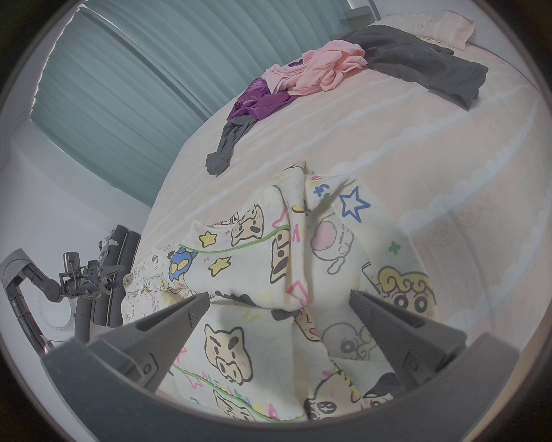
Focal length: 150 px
### Let me check the distance from the point at (304, 299) to the point at (307, 315). Measure in cm.
~1.4 centimeters

### Let me check the distance from the point at (155, 317) to the point at (154, 121). Measure in cm.
~184.7 centimeters

### Let me check the distance from the point at (245, 152) to the point at (184, 273). Measure in cm.
~23.5 centimeters

### What's the camera-distance offset of the point at (245, 152) beyond the point at (155, 317)? Measure in cm.
~22.3 centimeters

### What's the distance from my viewpoint to the point at (304, 299)? Measure in cm.
~9.2 centimeters

### Distance of the point at (178, 104) from the lens? Measure in cm.
~100.8 centimeters

